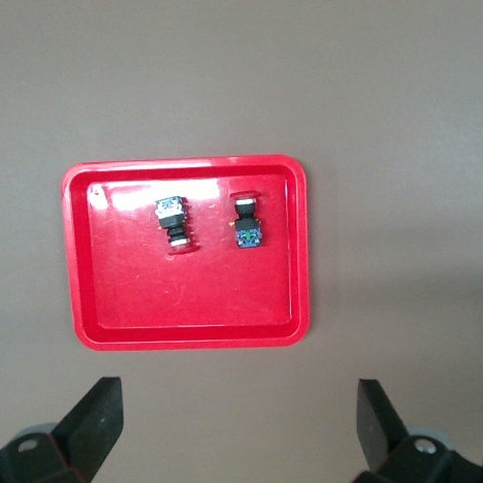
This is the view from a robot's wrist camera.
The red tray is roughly 33.6 cm across.
